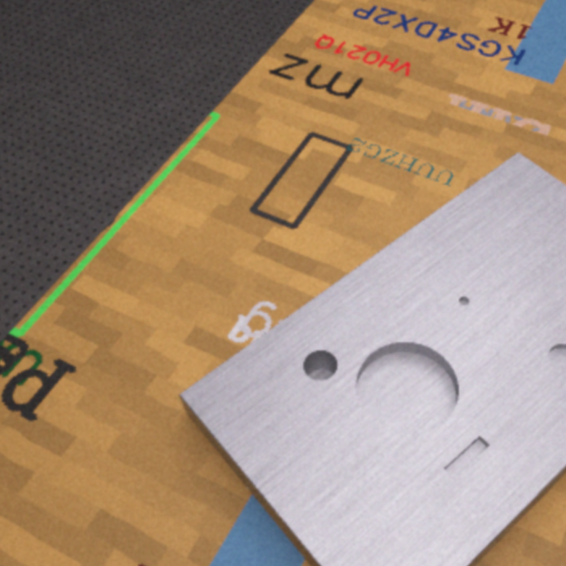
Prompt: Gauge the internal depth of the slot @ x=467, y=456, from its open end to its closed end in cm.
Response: About 0.4cm.

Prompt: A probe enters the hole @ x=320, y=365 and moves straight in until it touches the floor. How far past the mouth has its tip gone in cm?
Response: About 1.7cm.

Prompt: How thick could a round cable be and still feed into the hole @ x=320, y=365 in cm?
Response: About 1.5cm.

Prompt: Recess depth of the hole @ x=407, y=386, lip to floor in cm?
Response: About 0.9cm.

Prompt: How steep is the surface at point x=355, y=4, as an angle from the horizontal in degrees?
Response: About 0 deg.

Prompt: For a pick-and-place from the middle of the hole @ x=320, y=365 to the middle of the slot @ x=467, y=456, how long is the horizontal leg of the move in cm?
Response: About 7.2cm.

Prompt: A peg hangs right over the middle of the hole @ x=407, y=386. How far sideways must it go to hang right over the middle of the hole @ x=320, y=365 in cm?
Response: About 3.8cm.

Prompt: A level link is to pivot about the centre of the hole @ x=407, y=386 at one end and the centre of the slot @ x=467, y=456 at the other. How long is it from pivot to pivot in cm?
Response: About 3.8cm.

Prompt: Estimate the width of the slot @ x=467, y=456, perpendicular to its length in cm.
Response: About 0.6cm.

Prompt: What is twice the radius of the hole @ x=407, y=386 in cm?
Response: About 4.4cm.

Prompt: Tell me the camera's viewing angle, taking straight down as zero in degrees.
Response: About 36 deg.

